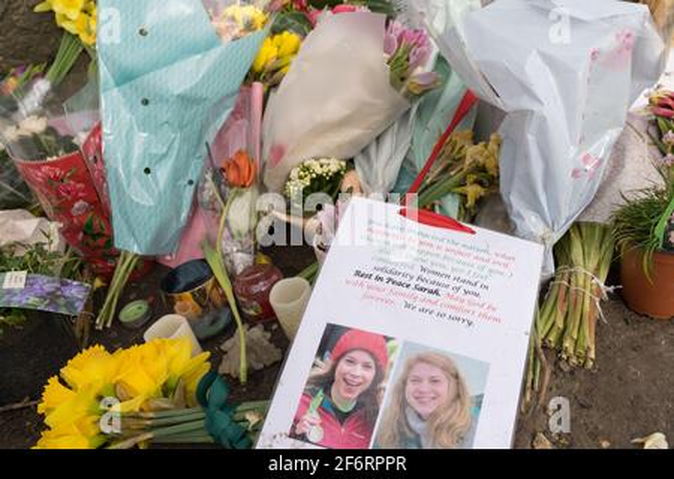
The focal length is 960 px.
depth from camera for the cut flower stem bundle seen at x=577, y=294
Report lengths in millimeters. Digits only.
1199
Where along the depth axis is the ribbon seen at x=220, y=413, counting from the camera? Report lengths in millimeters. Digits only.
1006
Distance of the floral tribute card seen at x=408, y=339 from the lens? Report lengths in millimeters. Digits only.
972
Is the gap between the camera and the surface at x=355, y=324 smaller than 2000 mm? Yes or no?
yes
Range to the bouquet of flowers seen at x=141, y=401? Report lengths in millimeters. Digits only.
1004
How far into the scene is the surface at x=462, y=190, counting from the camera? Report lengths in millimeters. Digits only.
1273
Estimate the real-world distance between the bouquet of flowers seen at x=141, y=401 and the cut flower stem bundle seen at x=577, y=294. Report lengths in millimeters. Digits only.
551
